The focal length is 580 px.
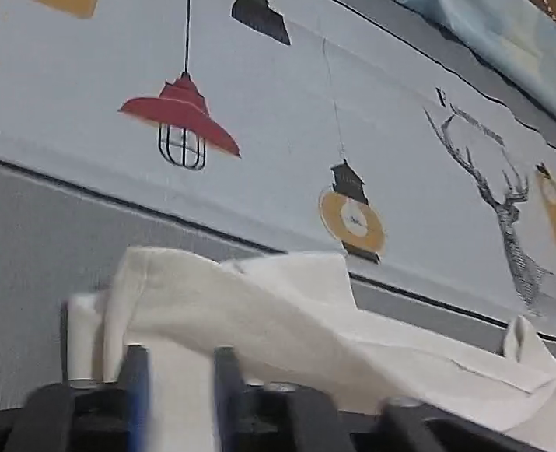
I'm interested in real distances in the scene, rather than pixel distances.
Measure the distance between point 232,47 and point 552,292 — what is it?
40.6 centimetres

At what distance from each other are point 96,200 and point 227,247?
0.076 m

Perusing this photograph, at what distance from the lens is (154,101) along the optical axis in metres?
0.329

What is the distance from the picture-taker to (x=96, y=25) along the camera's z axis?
1.081ft

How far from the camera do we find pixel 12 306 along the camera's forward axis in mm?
221

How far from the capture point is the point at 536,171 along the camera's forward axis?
2.230ft

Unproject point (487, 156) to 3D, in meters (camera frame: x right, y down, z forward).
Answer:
(0.230, -0.073, 0.599)

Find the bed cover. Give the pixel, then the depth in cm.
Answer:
(62,33), 30.9 cm

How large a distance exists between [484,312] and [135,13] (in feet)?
1.138

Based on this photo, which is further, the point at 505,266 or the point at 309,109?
the point at 505,266

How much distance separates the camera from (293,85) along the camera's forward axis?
42.9cm

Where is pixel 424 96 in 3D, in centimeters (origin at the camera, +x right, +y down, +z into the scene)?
(15.2, -13.0, 56.9)

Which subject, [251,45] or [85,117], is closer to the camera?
[85,117]

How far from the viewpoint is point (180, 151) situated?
323 mm

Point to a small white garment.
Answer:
(365,345)

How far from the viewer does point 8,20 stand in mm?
288

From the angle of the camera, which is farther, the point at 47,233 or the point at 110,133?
the point at 110,133

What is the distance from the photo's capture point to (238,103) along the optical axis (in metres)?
0.377

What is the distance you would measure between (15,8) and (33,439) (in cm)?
29.3
